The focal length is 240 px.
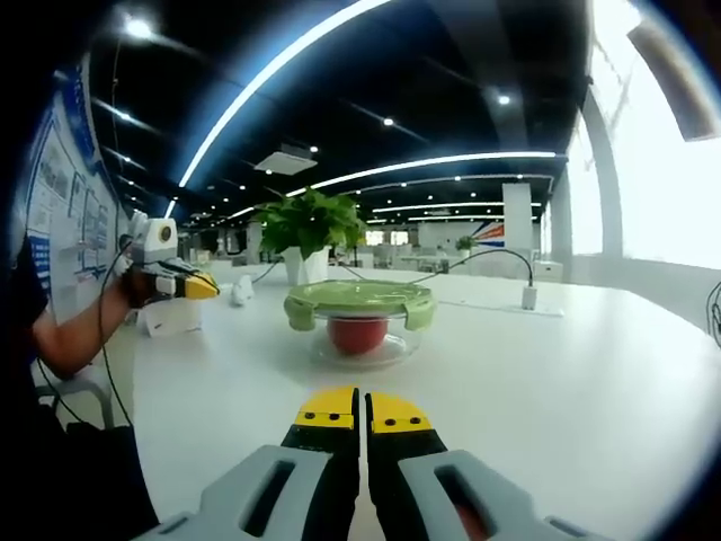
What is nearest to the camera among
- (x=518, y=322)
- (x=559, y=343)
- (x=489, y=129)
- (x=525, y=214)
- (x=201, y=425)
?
(x=201, y=425)

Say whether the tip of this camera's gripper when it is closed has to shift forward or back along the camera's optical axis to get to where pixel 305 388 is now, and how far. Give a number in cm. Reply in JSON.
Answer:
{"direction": "forward", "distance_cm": 6.5}

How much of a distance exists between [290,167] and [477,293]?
13.999 ft

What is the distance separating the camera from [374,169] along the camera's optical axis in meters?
4.479

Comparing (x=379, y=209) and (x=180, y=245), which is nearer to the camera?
(x=180, y=245)

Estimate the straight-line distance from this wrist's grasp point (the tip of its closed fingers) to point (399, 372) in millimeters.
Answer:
110

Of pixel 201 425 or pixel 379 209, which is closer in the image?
pixel 201 425

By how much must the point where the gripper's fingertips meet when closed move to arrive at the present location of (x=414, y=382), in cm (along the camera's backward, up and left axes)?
(-8.1, -4.5, -2.6)

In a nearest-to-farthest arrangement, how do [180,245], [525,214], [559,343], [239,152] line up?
[559,343]
[180,245]
[239,152]
[525,214]

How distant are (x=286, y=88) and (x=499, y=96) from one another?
279.4 cm

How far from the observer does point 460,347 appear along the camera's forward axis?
286 millimetres

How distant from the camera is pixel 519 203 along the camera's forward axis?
15.196ft

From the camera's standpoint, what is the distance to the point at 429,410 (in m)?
0.162

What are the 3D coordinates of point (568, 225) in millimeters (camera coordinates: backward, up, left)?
(-3233, 932, -3551)

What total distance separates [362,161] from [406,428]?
191.52 inches

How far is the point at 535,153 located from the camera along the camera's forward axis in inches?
128.87

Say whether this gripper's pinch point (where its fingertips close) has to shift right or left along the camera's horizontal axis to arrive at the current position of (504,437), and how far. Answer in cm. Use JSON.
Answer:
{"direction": "right", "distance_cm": 7.7}

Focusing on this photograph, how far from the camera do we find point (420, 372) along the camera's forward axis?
0.744 ft

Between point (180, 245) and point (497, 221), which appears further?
point (497, 221)

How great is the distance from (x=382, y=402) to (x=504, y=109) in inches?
153.84

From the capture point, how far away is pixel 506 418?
0.450 feet

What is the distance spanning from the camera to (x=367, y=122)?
10.191 feet

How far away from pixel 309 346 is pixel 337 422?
22.7 cm

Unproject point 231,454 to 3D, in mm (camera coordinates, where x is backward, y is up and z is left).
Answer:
(-97, -110, 89)

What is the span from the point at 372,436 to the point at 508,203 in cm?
588.6

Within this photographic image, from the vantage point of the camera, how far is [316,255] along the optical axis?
74.3cm

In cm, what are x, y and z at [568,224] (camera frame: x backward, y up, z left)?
(-324.4, 95.7, -356.7)
